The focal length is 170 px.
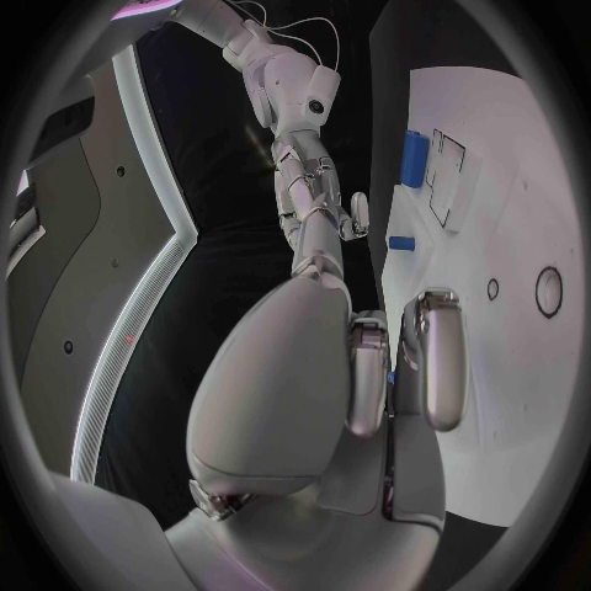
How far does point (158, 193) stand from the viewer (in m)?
1.069

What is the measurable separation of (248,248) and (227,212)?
40.6cm

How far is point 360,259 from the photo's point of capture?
0.889 m

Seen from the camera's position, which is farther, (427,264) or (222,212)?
(222,212)

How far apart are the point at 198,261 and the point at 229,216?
398mm

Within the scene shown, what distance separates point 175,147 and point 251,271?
43.93 inches

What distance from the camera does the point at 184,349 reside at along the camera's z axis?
31.97 inches

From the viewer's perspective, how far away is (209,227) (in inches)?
56.20

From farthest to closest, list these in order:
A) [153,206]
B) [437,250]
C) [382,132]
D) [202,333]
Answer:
1. [153,206]
2. [202,333]
3. [382,132]
4. [437,250]

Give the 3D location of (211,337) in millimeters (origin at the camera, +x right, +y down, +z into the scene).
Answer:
(-459, 176, 819)

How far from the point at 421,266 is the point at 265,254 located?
959 millimetres

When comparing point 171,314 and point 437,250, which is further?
point 171,314

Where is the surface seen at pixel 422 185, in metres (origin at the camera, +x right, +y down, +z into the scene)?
(0.167, -0.118, 0.163)

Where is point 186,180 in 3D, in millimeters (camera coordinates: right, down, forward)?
(-962, -819, 1137)

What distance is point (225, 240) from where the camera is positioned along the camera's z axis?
4.060 feet

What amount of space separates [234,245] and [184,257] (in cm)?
56.1

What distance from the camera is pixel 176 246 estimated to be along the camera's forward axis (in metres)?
1.223

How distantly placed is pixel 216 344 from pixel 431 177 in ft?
3.036

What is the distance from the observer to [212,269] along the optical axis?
1.100m

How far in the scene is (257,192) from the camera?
1.072 metres

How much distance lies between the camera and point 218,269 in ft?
3.556

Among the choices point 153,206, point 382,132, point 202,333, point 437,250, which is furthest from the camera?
point 153,206

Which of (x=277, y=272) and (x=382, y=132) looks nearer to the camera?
(x=382, y=132)
